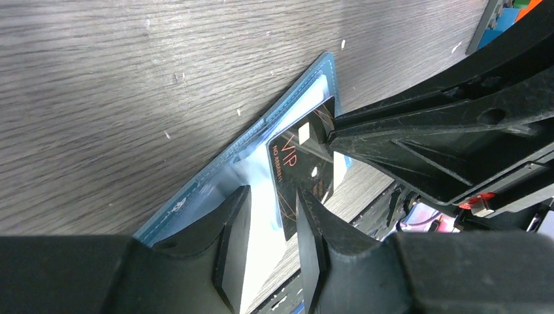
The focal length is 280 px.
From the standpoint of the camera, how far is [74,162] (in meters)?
0.090

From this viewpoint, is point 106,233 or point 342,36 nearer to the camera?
point 106,233

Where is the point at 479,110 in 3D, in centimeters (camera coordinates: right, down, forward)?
(9.1, -2.1, 12.5)

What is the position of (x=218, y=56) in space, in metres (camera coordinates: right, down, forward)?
(-0.023, -0.040, 0.111)

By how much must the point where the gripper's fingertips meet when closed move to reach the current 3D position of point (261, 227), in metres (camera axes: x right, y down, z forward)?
(-0.006, 0.024, 0.022)

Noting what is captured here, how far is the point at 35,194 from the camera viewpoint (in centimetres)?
8.6

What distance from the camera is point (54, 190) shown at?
8.9 cm

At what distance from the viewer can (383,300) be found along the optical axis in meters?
0.038

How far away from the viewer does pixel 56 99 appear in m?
0.080

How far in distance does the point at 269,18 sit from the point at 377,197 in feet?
0.927

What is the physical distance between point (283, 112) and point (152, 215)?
7.8 cm

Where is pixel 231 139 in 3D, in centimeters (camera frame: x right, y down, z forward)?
(-2.1, -0.9, 13.3)

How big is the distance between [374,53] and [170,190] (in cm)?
16.0

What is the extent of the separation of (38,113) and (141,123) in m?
0.029

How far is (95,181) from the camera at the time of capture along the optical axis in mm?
97

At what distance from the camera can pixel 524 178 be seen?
5.55 inches

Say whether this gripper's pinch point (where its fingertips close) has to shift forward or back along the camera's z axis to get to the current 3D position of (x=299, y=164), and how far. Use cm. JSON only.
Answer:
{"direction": "forward", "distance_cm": 1.8}

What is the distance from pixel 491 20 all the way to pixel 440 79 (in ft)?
0.935

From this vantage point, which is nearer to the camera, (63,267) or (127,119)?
(63,267)

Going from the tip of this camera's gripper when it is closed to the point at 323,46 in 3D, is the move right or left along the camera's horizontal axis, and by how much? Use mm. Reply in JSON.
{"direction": "right", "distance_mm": 28}

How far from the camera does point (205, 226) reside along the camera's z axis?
9.1 centimetres

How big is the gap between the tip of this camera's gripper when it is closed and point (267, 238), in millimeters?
45

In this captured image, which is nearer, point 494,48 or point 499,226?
point 494,48

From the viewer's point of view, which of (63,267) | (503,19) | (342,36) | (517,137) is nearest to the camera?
(63,267)

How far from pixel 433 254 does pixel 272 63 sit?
0.380ft

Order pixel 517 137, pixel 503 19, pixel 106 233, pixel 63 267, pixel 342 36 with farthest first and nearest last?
pixel 503 19
pixel 342 36
pixel 517 137
pixel 106 233
pixel 63 267

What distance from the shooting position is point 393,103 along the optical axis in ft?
0.516
